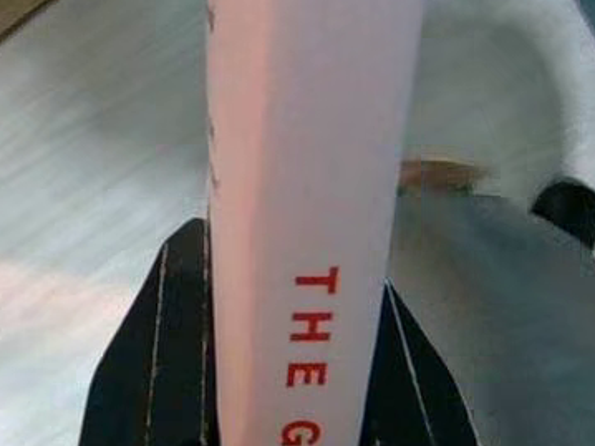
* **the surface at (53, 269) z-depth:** 596 mm.
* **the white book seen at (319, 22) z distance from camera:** 53 mm.
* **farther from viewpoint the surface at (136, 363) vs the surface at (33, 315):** The surface at (33, 315).
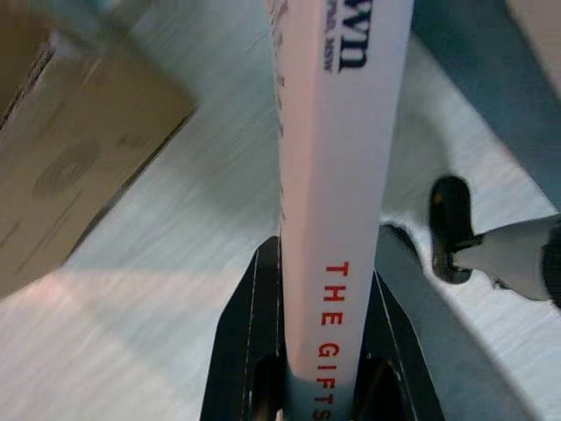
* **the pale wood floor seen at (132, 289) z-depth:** 634 mm.
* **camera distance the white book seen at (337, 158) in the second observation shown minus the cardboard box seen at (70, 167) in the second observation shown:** -304 mm.
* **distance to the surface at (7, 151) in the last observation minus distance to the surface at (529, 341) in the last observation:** -397 mm.
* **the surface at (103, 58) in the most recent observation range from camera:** 260 mm.
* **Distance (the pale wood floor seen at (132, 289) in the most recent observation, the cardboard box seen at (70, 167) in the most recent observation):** 337 mm.
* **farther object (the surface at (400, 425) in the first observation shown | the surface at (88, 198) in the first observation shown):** The surface at (88, 198) in the first observation shown.
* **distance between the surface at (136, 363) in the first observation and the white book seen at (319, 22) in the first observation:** 40 mm.
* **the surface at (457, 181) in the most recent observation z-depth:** 595 mm.
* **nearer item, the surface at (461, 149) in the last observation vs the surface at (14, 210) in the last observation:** The surface at (14, 210) in the last observation.
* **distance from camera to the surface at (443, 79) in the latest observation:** 590 mm.
